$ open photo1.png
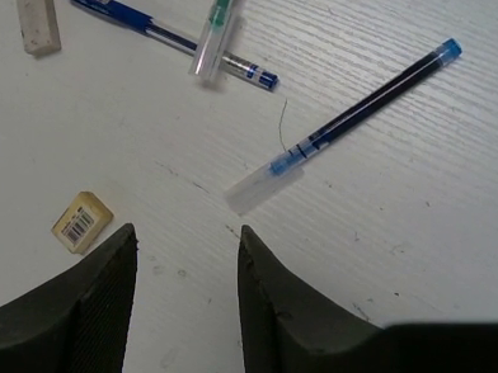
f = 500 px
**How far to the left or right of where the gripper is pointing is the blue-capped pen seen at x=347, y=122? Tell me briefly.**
3.1 inches to the right, roughly.

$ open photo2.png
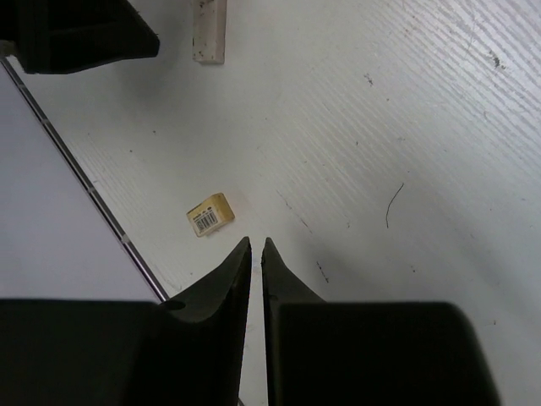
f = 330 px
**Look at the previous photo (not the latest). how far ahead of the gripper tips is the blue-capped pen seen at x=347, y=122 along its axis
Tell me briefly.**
4.1 inches in the pointing direction.

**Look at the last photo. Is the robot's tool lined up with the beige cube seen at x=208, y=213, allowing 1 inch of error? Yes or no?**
no

